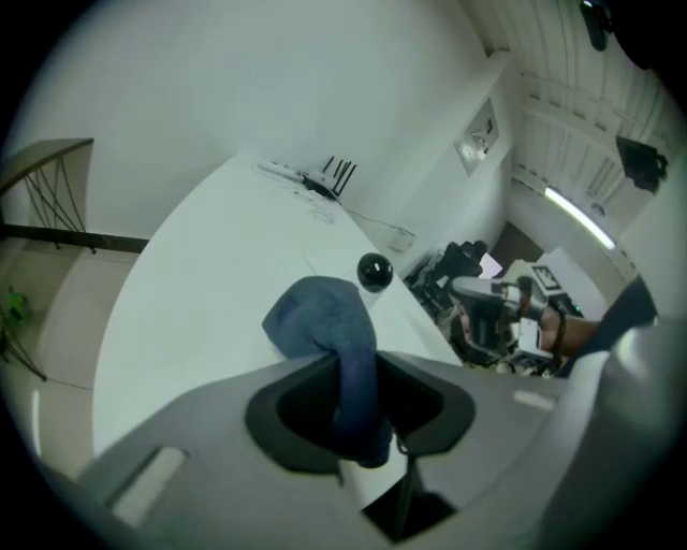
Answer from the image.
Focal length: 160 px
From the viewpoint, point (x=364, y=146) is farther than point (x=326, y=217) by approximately 0.299 meters.
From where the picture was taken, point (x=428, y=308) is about 2.020 meters away.
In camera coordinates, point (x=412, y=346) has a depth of 0.295 meters.
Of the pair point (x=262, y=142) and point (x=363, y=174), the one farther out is point (x=363, y=174).
